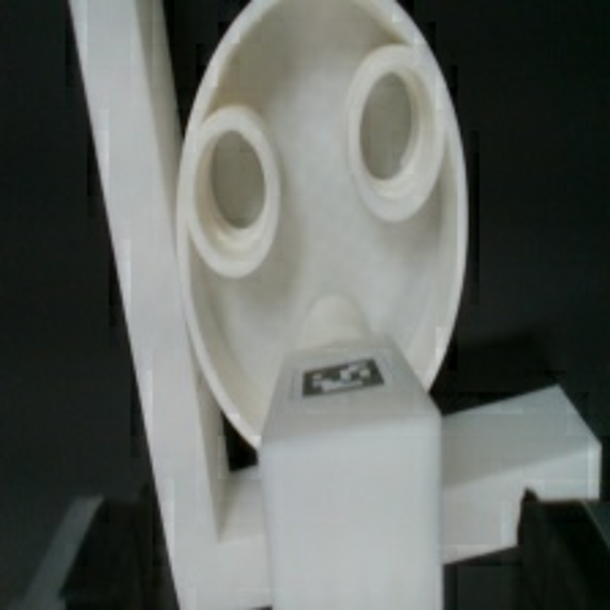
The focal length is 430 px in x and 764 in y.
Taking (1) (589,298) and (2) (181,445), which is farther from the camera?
(1) (589,298)

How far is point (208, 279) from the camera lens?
173mm

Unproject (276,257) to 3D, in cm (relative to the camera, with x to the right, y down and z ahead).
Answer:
(-1.3, -1.0, 17.4)

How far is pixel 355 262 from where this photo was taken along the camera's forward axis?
0.175 m

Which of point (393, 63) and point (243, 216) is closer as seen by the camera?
point (393, 63)

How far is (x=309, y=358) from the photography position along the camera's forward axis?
13.5 cm

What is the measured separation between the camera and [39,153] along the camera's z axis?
171 millimetres

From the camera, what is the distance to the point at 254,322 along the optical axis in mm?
179

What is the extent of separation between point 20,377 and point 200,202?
4.06 inches

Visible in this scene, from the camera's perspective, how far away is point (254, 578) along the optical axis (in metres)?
0.176

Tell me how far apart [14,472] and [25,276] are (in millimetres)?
56

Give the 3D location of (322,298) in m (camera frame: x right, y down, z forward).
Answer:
(0.005, 0.000, 0.177)

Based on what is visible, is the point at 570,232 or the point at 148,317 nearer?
the point at 148,317

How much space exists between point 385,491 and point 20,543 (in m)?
0.199

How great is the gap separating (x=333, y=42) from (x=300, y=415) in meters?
0.092

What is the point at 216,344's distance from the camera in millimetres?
175

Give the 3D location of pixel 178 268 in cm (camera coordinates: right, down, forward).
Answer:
(-4.6, -0.6, 15.2)

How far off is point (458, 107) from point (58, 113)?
15.8 centimetres

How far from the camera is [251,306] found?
0.582ft

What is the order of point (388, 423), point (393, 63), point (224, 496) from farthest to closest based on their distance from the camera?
point (224, 496)
point (393, 63)
point (388, 423)

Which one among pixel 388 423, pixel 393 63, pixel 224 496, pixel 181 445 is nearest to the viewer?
pixel 388 423

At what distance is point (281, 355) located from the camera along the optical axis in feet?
0.597

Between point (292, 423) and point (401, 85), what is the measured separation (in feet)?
0.330
